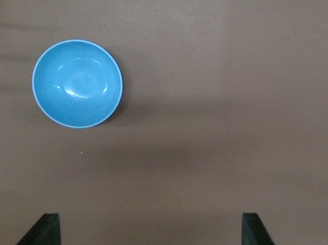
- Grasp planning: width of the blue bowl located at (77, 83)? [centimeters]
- It's about 13.8 centimeters across.
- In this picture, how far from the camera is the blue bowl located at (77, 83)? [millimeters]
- The depth is 503 millimeters.
